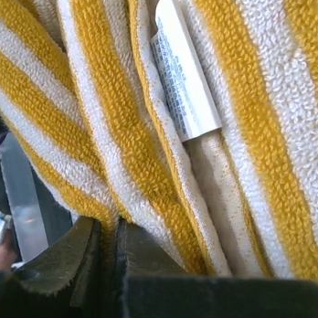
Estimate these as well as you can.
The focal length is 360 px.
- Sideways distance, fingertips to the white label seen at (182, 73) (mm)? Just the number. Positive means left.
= -21
